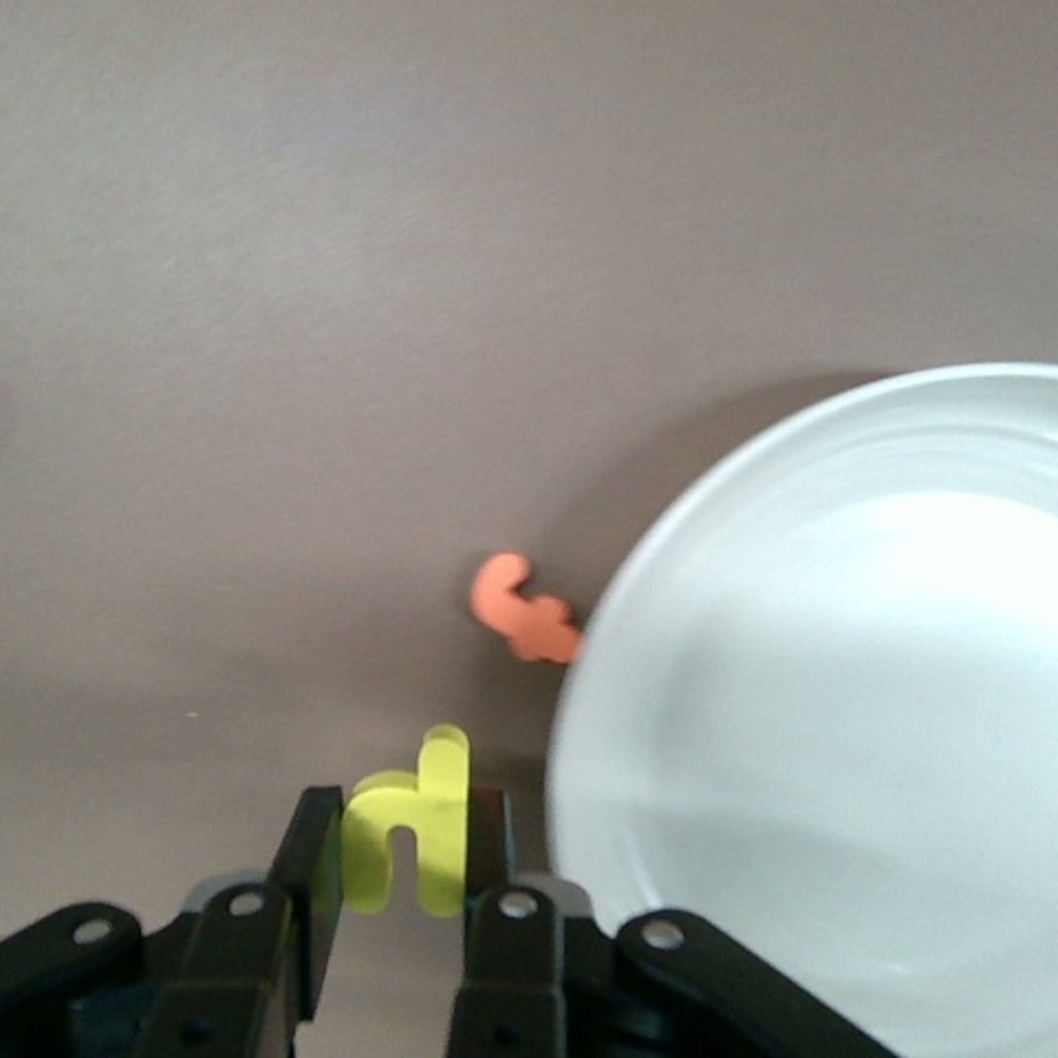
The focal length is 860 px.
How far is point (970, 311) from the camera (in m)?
0.209
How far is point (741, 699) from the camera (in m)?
0.215
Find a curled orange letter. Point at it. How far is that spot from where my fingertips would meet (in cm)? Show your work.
Where the fingertips would meet: pixel (407, 843), depth ≈ 16.4 cm
Curled orange letter: pixel (525, 613), depth ≈ 20.7 cm
Ahead = object depth − fingertip depth = 20.7 − 16.4 = 4.3 cm
Right of the fingertips ≈ 2.6 cm
Down from the fingertips ≈ -4.0 cm
Straight-line distance = √(ahead² + right² + down²) = √(4.3² + 2.6² + (-4.0)²) = 6.4 cm
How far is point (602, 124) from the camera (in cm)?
20.3
